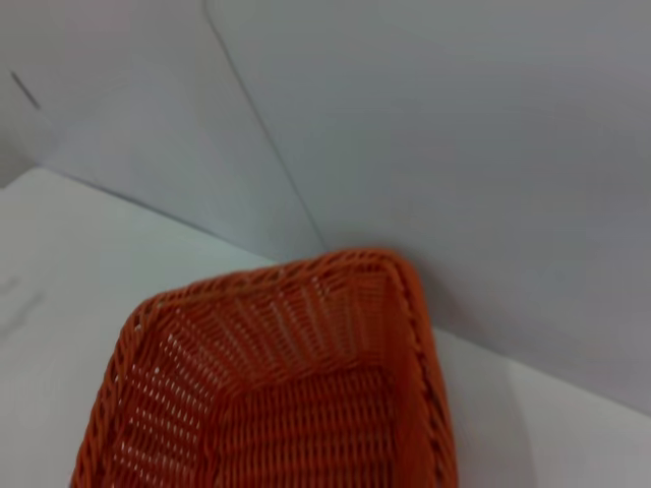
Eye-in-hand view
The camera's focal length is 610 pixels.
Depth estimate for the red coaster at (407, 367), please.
The camera can't see the red coaster from here.
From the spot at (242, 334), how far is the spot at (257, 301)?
35 millimetres
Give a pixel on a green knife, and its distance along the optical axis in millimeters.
I can't spot any green knife.
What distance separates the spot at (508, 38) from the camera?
219 millimetres
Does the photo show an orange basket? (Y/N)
Y
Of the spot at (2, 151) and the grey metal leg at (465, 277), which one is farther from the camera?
There isn't a grey metal leg in this view.
